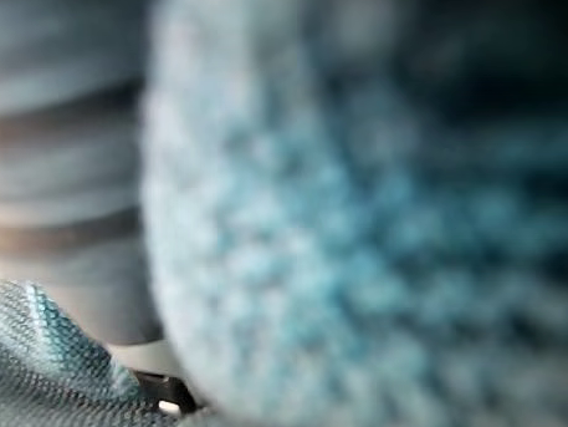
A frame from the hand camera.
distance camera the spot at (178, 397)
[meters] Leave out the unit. 0.079
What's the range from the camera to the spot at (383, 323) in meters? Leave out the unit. 0.072
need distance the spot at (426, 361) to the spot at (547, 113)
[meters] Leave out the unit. 0.065
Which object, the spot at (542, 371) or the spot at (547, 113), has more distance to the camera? spot at (547, 113)
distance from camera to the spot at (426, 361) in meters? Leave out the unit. 0.066
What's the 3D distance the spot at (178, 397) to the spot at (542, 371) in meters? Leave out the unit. 0.069
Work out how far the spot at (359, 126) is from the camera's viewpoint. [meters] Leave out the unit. 0.077
